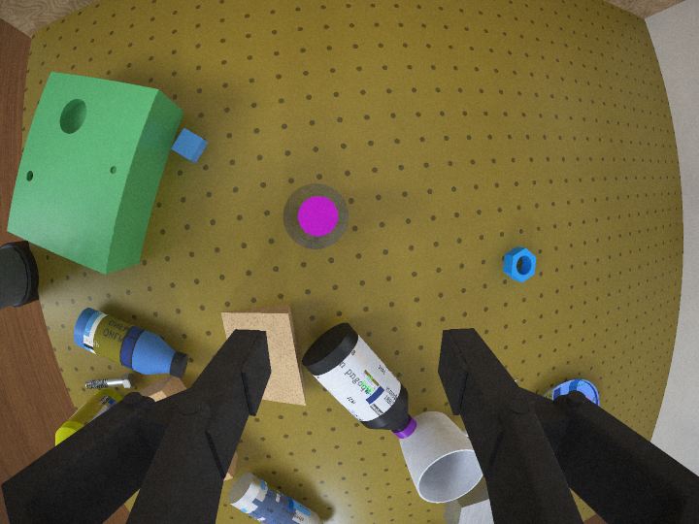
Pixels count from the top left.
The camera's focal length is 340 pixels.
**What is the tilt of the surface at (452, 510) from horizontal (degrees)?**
90

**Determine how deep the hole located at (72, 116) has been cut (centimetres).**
1.7

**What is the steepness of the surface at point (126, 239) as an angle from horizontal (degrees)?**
90

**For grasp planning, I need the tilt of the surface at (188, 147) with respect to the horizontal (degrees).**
0

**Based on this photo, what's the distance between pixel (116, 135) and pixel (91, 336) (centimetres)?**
22.2

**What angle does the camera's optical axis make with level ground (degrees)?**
79

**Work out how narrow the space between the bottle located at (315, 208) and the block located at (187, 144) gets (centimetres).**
11.9

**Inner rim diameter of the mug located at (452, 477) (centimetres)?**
8.4

